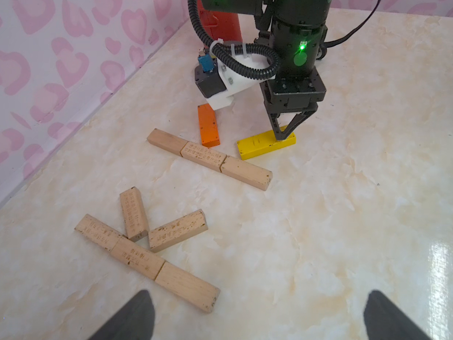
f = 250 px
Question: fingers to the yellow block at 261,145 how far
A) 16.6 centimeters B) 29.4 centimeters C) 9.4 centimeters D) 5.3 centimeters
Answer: B)

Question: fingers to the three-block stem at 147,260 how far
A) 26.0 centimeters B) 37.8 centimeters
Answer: A)

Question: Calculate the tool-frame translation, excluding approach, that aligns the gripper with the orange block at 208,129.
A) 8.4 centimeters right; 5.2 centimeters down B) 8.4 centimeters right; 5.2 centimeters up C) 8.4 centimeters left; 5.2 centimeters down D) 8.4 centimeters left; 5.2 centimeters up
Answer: C)

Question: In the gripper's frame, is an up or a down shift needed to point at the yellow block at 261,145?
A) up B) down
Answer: B)

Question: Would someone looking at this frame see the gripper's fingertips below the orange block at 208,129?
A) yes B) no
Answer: A)

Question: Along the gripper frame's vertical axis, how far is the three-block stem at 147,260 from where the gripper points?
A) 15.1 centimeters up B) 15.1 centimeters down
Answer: B)

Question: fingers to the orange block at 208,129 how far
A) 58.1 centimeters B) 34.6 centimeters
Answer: B)

